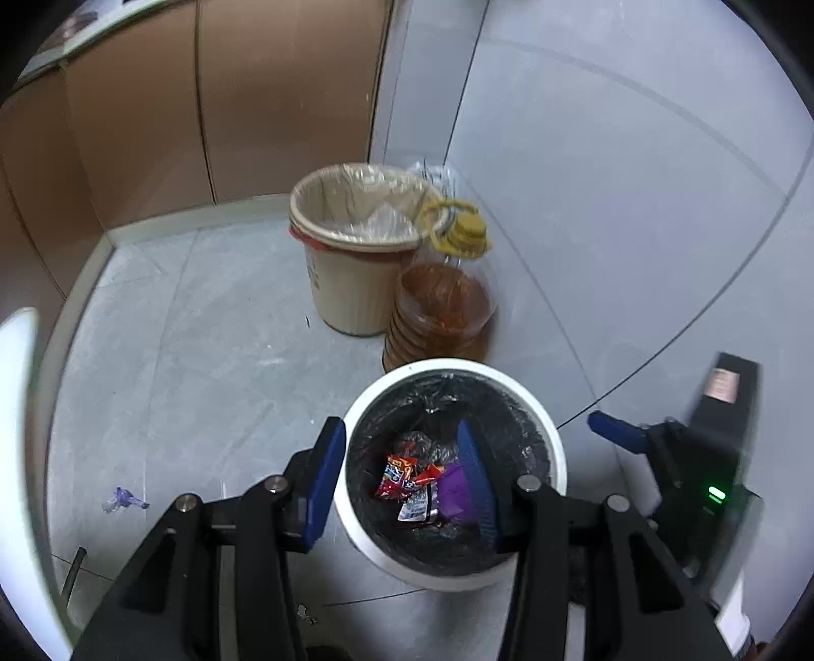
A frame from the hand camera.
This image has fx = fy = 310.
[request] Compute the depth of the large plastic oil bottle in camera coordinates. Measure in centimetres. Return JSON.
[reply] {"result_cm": 46.2}
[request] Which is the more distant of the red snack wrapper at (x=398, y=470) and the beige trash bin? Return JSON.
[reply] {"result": "beige trash bin"}
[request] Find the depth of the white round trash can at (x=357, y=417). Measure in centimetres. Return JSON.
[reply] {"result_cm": 29.8}
